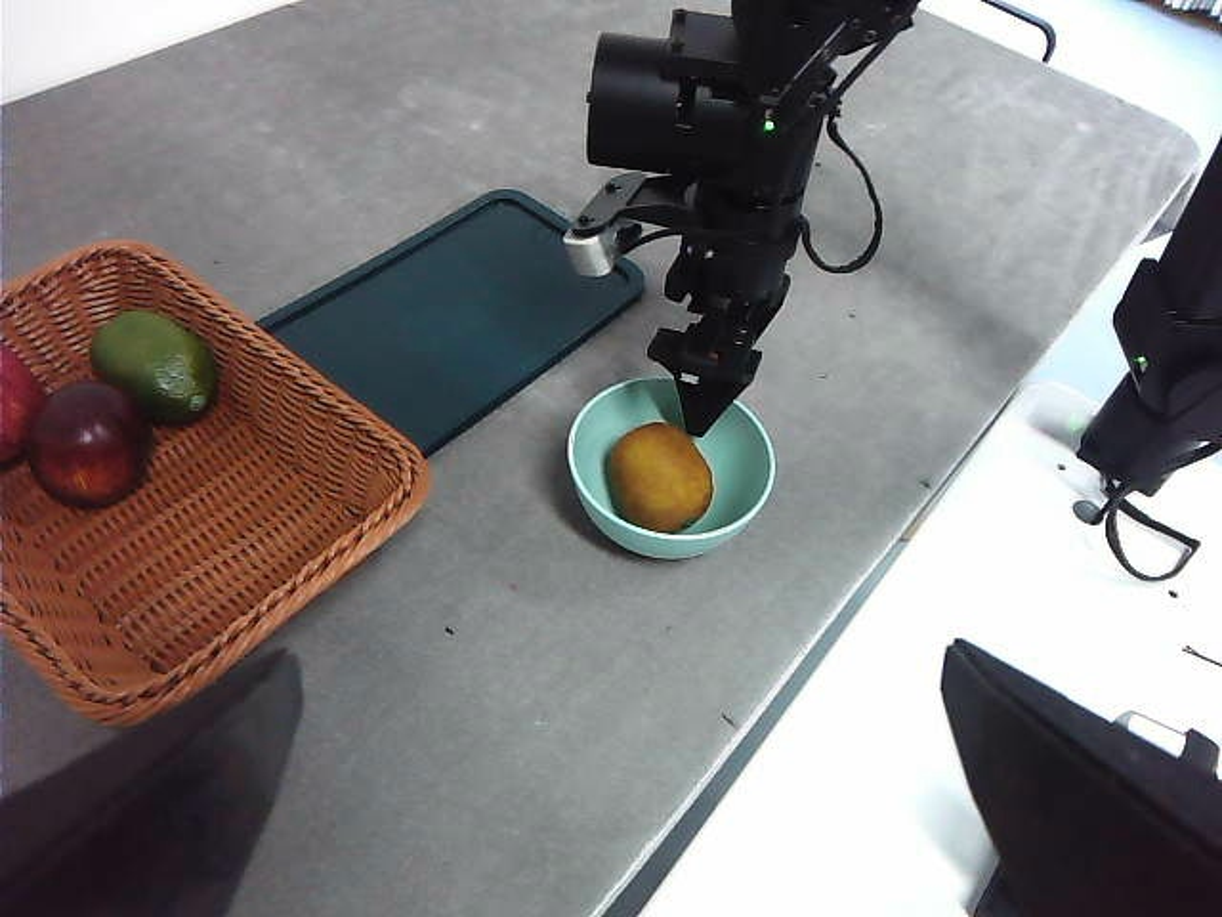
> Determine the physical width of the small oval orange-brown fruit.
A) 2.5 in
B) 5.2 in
A)
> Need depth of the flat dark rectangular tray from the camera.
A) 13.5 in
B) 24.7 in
B)
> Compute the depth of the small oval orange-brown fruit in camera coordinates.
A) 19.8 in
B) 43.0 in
A)
